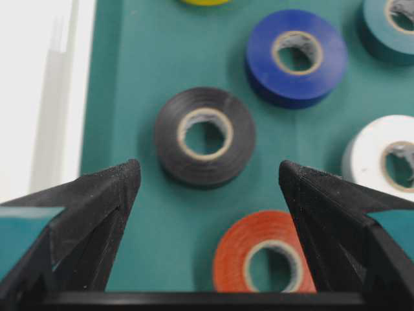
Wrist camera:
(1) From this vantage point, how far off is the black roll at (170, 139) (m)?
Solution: Close to 0.280 metres.
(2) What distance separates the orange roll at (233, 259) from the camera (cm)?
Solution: About 25.9 centimetres from the camera.
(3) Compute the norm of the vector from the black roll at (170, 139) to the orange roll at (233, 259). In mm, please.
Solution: Roughly 88 millimetres in a straight line.
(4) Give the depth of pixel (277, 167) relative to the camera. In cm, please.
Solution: I'd estimate 29.7 centimetres.
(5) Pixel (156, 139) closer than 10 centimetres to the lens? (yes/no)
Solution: no
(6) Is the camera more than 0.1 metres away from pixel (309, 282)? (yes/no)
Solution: yes
